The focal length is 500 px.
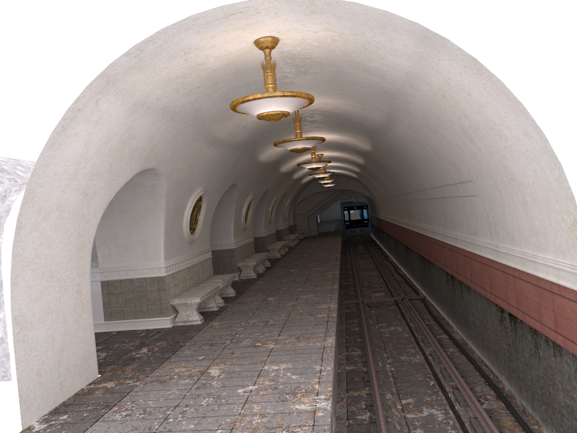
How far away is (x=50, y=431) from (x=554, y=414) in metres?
5.61

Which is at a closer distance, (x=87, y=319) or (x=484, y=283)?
(x=87, y=319)

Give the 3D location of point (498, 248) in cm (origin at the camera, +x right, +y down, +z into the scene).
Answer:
(298, 45, 710)

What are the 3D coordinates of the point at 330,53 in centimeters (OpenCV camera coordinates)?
(54, -208, 640)

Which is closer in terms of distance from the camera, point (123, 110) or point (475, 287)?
point (123, 110)

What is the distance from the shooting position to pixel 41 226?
216 inches

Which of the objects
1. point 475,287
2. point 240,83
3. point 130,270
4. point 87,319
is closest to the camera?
point 87,319

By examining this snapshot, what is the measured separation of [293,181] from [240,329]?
1683 cm

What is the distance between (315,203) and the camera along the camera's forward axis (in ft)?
113

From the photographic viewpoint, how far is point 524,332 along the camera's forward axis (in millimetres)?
6674

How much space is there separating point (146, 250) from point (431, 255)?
24.1 feet

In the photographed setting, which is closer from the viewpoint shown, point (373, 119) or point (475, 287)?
point (475, 287)

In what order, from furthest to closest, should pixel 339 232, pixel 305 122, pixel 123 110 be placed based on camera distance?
1. pixel 339 232
2. pixel 305 122
3. pixel 123 110

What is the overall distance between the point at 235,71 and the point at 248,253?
1120cm

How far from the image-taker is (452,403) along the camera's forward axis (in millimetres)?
7348

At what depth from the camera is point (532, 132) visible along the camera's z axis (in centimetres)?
469

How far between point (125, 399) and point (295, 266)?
1184 cm

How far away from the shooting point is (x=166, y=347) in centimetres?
791

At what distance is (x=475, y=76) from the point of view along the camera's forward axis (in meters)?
4.88

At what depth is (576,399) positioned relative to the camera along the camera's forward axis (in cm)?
527

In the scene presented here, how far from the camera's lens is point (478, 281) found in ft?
27.8

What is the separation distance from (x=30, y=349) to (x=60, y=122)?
244cm

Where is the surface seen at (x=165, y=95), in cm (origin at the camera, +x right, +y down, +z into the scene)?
(-157, -155, 638)
